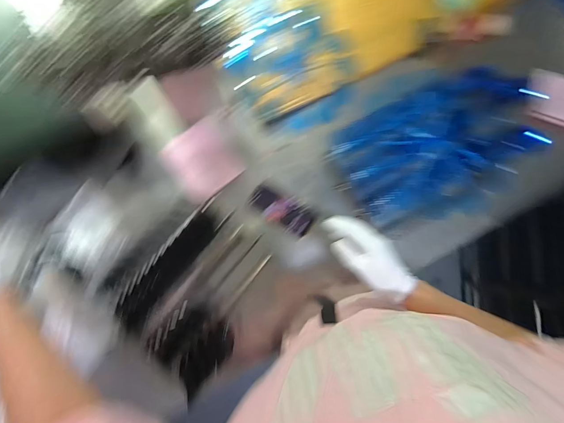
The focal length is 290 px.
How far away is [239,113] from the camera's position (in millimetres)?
696

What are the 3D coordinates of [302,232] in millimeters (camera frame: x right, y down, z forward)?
(47, 47, 670)

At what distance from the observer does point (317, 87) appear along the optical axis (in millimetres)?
698

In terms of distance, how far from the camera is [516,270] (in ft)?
3.799

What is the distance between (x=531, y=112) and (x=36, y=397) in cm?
108.9

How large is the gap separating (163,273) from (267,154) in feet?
1.156

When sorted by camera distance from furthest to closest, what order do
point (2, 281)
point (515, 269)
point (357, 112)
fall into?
point (515, 269), point (357, 112), point (2, 281)

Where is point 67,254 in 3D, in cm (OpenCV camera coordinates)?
(-46.5, 9.2, 62.0)

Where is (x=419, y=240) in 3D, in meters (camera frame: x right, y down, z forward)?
(0.290, 0.059, 0.617)

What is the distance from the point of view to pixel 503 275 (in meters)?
1.216

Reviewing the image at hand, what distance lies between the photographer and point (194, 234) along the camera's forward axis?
24.37 inches

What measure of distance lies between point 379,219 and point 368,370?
0.393 metres

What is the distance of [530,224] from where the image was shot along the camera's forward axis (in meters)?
1.078

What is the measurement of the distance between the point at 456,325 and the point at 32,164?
0.885 m

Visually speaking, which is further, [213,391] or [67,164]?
[67,164]

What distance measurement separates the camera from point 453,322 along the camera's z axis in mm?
351

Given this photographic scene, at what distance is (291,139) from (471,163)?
0.384m

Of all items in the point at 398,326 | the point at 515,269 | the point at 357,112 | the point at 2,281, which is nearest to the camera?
the point at 398,326

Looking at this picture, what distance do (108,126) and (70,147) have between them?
0.382ft

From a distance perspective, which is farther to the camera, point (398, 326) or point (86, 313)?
point (86, 313)

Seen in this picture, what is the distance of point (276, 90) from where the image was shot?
0.704 m

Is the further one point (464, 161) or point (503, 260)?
point (503, 260)

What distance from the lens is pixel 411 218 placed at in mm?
617
